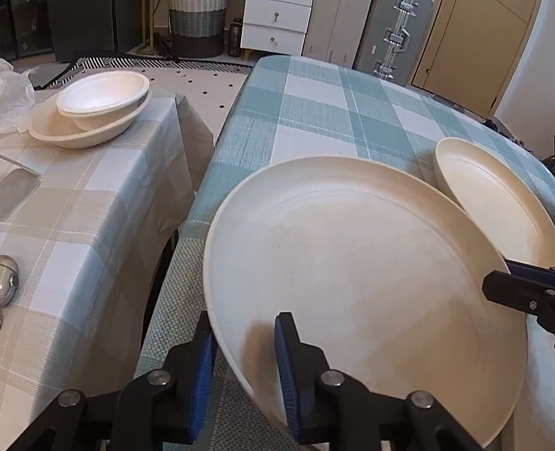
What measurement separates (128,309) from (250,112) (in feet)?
0.916

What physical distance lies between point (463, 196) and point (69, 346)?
40.0cm

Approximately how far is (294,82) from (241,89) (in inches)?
3.04

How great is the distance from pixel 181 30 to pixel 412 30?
49.94 inches

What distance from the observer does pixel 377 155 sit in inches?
10.73

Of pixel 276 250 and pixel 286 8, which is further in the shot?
pixel 286 8

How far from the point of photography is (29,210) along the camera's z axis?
250 millimetres

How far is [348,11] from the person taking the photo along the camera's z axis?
125.1cm

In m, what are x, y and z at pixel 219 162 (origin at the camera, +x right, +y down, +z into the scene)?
(-0.043, -0.048, 0.219)

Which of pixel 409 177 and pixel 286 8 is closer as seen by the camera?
pixel 409 177

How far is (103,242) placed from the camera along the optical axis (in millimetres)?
260

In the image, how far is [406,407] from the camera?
6.6cm

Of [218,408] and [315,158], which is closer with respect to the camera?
[218,408]

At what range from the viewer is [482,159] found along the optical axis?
30.1cm

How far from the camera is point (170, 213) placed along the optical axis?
47.9 cm

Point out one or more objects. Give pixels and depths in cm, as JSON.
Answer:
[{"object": "beige-checked side table", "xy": [69, 231], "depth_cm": 24.6}, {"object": "large cream plate", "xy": [361, 279], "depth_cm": 17.1}, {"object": "metal phone stand", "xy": [6, 182], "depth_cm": 26.6}, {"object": "blue-checked table", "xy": [317, 104], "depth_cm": 32.0}]

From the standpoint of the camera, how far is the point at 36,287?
200 mm

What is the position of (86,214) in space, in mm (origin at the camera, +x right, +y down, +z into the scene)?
(-194, -14, 263)
